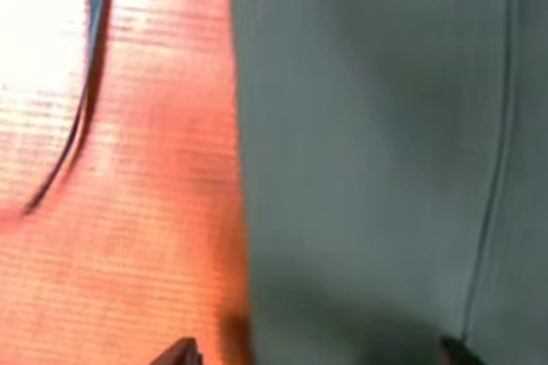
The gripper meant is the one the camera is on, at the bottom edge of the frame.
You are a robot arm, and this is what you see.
### Tell me which way, left or right, the TCP should go for the green garment near 536,59.
A: right
B: left
A

### If the end effector travels 3.6 centimetres straight along where it's pointed, does it stop short of the green garment near 536,59?
A: No
B: Yes
A

### Gripper vs the green garment near 536,59 in the camera picture: move up or move down to point straight at it?
A: down
B: up
B

